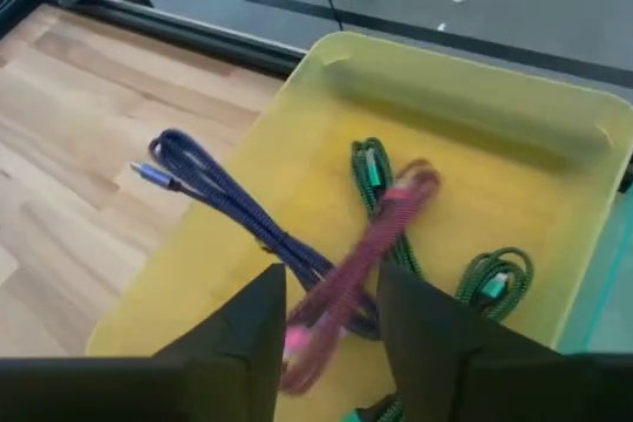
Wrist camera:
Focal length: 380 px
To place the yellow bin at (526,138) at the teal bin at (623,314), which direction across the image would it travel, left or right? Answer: right
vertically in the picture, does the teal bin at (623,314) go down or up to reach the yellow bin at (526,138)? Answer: up
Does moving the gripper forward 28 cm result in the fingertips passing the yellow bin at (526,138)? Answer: yes
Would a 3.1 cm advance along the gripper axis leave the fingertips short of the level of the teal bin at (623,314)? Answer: yes
